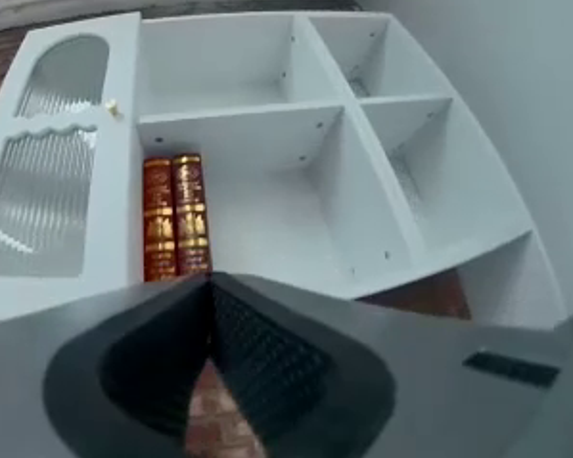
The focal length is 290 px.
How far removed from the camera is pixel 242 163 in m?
0.62

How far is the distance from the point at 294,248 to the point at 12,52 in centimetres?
133.1

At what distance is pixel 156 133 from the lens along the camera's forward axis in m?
0.44

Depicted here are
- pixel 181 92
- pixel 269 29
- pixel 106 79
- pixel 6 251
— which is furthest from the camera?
pixel 181 92

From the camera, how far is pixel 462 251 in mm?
462

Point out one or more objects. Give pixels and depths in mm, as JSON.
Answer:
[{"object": "door", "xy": [39, 183], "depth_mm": 333}]

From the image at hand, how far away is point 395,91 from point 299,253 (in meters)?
0.51

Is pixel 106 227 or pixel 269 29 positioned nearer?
pixel 106 227

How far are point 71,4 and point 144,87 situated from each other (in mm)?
921

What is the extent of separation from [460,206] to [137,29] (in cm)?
82.4

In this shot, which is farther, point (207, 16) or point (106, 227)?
point (207, 16)

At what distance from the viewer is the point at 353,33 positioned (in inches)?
26.99

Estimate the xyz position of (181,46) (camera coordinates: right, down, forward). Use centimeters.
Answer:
(-24.5, -44.0, 57.8)

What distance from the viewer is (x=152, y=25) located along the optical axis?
0.50m

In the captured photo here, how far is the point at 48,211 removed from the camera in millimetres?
328

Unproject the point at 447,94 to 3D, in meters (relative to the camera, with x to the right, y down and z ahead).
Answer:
(0.374, -0.267, 0.593)

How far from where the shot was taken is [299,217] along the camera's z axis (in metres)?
0.68

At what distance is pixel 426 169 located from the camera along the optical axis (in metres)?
0.74
